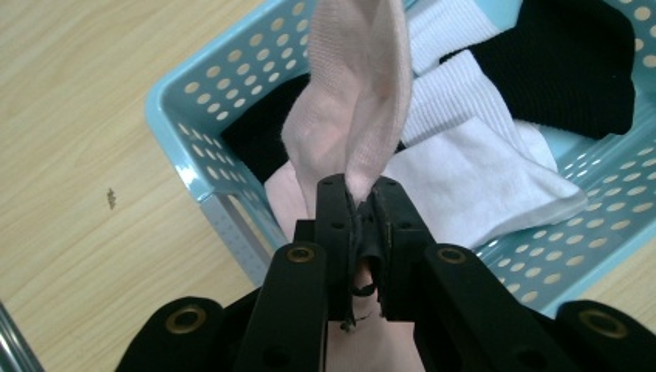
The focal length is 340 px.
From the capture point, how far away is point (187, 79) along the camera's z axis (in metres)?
0.181

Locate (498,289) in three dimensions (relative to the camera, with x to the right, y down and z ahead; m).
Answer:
(0.032, 0.019, 0.062)

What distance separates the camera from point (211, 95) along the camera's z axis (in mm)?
205

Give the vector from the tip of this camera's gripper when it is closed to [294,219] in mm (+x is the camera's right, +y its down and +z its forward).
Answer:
(-32, 16, 112)

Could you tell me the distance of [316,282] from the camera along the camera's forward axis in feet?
0.210

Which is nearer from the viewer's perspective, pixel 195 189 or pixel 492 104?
pixel 195 189

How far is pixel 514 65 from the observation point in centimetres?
22.8

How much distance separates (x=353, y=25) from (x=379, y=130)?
3.2cm

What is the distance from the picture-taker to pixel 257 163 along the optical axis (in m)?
0.241

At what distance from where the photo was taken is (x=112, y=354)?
0.802 ft

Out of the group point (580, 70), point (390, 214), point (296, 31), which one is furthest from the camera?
point (580, 70)

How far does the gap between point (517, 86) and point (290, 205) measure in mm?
173

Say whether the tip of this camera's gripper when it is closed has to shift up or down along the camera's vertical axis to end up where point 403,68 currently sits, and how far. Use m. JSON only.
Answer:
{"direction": "up", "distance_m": 0.039}

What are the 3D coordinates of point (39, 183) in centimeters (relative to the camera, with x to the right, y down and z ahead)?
(-22.3, -0.1, 25.8)

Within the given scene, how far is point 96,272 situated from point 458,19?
0.331 metres

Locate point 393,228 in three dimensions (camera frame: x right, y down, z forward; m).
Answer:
(0.016, 0.011, 0.082)

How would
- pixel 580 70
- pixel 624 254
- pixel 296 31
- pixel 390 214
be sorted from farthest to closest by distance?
pixel 580 70 > pixel 296 31 > pixel 624 254 > pixel 390 214

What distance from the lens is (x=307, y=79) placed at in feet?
0.797

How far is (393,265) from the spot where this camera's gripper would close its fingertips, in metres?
0.035

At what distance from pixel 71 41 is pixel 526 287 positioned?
36.9 cm

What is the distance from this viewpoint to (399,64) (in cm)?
9.3

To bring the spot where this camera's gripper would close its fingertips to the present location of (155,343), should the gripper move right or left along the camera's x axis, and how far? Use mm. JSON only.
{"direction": "left", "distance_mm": 38}

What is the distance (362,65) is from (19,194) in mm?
297

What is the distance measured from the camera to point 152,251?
250 mm

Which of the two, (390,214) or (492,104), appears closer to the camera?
(390,214)

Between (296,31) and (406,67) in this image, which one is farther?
(296,31)

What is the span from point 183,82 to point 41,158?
170 mm
